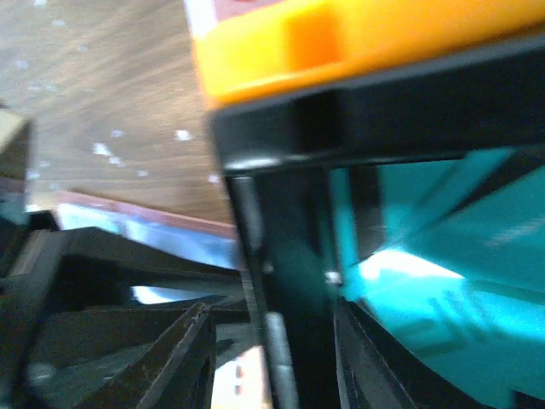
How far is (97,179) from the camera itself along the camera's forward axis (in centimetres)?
20.1

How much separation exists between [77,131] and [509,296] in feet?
0.741

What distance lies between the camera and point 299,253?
103 mm

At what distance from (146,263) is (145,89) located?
0.281 ft

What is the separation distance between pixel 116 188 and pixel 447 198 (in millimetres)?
173

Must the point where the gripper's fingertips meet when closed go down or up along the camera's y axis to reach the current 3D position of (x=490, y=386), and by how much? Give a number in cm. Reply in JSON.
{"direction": "down", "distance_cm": 2.7}

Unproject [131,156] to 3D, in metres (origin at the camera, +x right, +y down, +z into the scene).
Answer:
(-0.077, -0.027, 0.180)

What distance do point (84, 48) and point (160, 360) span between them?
0.178m

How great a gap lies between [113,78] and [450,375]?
0.199 m

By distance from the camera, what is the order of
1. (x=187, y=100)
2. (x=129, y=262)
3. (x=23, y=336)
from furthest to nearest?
(x=187, y=100) → (x=129, y=262) → (x=23, y=336)

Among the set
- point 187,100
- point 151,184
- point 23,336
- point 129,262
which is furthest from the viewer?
point 151,184

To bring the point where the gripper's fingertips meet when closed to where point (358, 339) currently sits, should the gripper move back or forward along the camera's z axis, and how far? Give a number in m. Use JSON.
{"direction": "back", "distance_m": 0.020}

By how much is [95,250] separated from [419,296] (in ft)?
0.397

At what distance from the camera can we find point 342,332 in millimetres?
92

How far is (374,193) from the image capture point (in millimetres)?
114

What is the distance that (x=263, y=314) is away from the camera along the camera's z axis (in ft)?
0.328

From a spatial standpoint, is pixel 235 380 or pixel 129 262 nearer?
pixel 129 262

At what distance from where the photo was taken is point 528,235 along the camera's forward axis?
0.093 metres

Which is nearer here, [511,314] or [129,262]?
[511,314]

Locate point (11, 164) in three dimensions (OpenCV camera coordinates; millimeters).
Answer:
(-76, -12, 96)

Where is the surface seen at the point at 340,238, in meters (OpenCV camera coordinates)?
(0.024, 0.012, 0.122)

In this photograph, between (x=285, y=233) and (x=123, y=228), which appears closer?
(x=285, y=233)

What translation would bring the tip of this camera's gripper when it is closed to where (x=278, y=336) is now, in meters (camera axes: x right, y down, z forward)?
(0.001, 0.006, 0.005)

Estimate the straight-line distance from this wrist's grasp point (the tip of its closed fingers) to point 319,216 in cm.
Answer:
3.7

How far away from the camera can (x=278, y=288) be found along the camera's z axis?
9.6 cm

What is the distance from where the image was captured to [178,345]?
69 mm

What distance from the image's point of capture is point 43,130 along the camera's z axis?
217 mm
